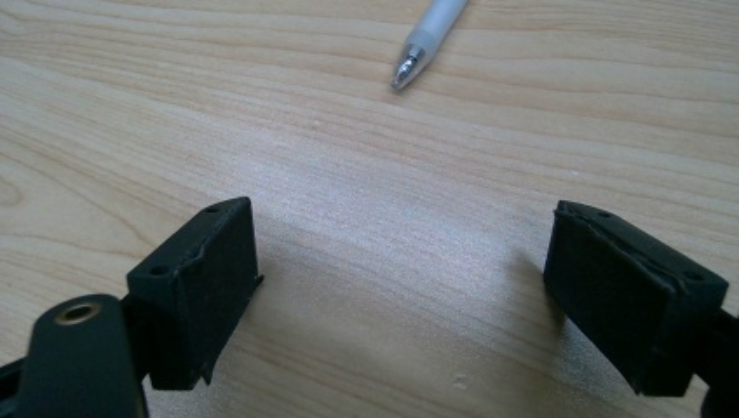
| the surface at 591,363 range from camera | 9.2 centimetres. |
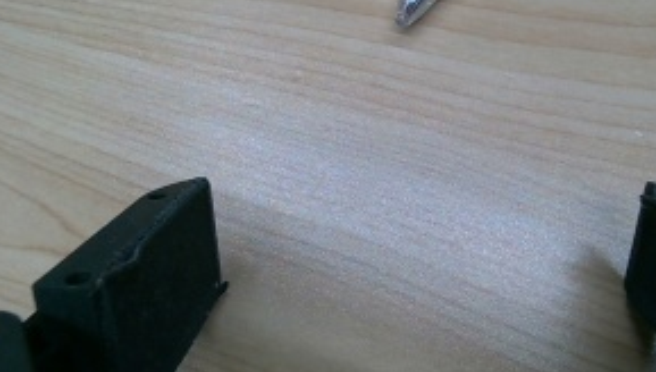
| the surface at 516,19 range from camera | 12.8 centimetres. |
